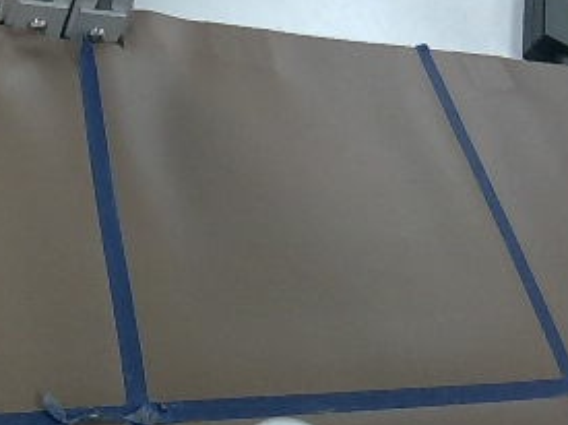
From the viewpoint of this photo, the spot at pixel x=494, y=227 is 56.5 centimetres away.
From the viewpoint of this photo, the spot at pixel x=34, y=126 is 46.4 centimetres away.
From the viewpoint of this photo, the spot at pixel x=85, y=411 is 39.2 centimetres away.
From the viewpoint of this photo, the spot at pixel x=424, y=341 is 49.3 centimetres away.
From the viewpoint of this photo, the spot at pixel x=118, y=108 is 49.3 centimetres away.
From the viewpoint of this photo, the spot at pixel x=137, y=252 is 44.9 centimetres away.
